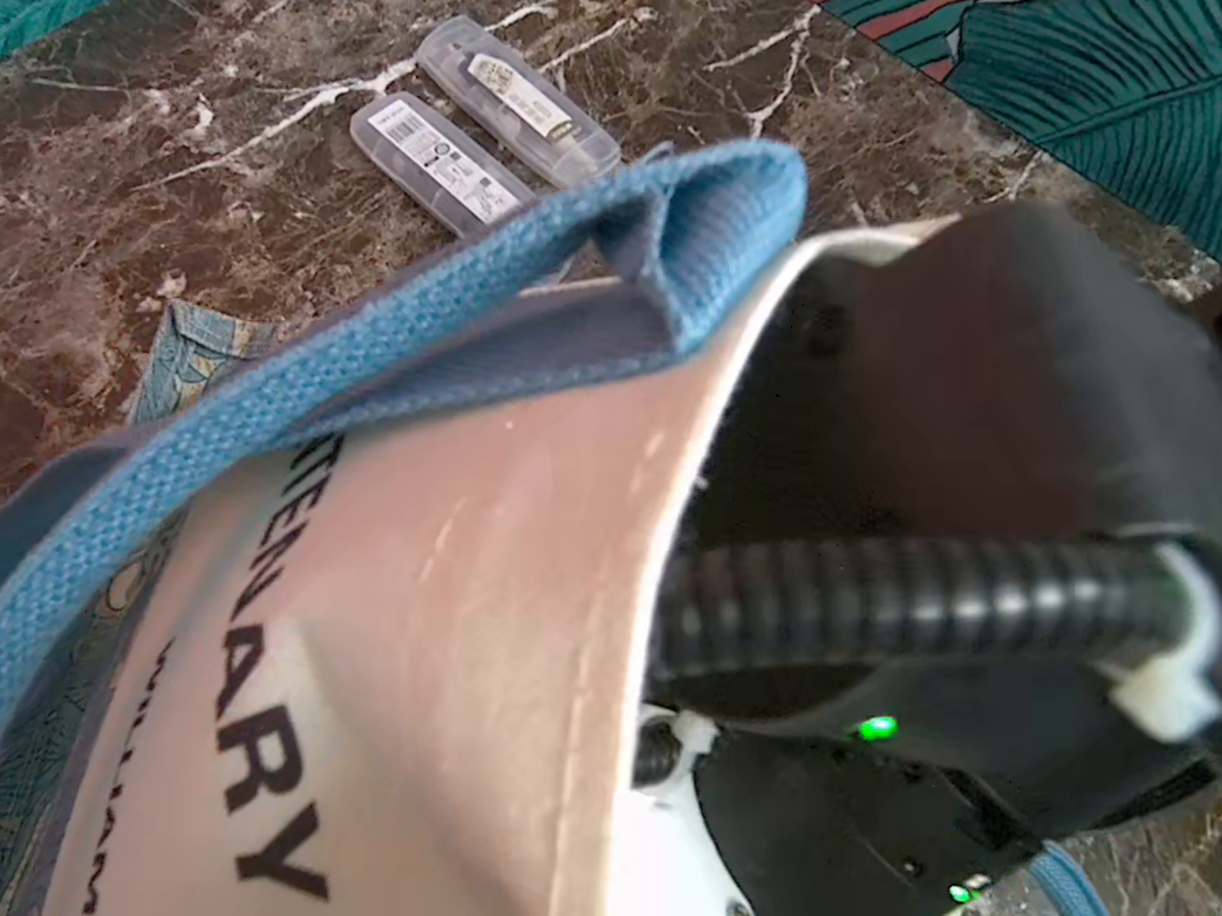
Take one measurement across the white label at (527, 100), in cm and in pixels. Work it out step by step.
True size: about 7.6 cm
Endpoints: (474, 57), (571, 137)
Apparent size = sqrt((571 - 474)^2 + (137 - 57)^2) = 126 px
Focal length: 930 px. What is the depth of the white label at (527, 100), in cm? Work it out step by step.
Depth = focal length * true size / apparent size = 930 * 7.6 / 126 = 56.1 cm
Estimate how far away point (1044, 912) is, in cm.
38.2
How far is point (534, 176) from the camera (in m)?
0.52
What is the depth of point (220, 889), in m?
0.10
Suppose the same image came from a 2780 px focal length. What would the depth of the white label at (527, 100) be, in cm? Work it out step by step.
Depth = focal length * true size / apparent size = 2780 * 7.6 / 126 = 167.7 cm
